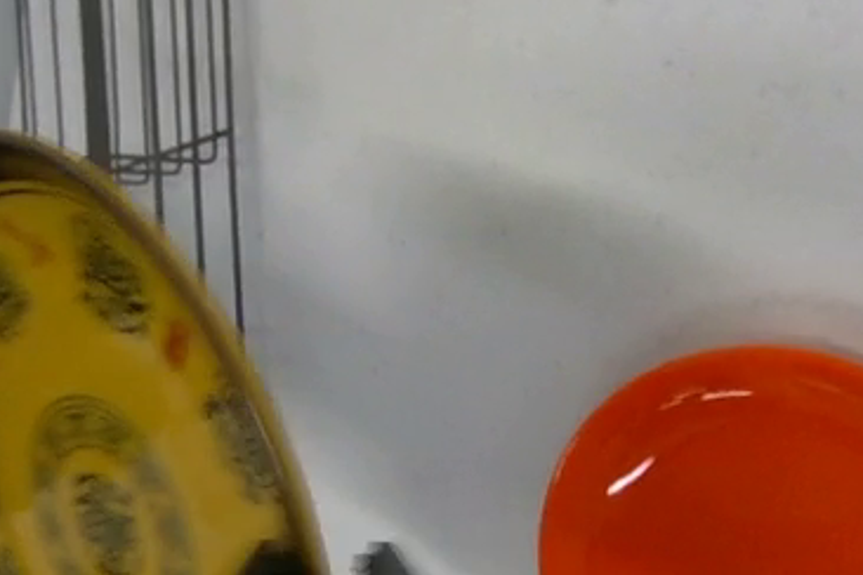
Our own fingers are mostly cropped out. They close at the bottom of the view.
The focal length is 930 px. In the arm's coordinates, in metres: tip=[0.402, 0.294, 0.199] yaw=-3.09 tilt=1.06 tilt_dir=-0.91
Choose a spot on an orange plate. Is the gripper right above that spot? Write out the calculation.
Orange plate: at (779, 529)
Where the gripper would land: (779, 466)
Error right in the picture ≈ 0.000 m
Error up in the picture ≈ -0.020 m
Picture right, in the arm's axes = (cos(yaw), sin(yaw)) = (cos(-3.09), sin(-3.09)) = (-0.999, -0.052)
Picture up, in the arm's axes = (-sin(yaw), cos(yaw)) = (0.052, -0.999)
Move = error right × picture right + error up × picture up = 0.000 × (-0.999, -0.052) + (-0.020) × (0.052, -0.999) = (-0.001, 0.020) m
Target = tip + move = (0.402, 0.294) + (-0.001, 0.020) = (0.401, 0.314) m
Length of the move = √((-0.001)² + 0.020²) = 0.02002 m
Lined up (within 0.02 m)? 0.02002 ≥ 0.02, so no
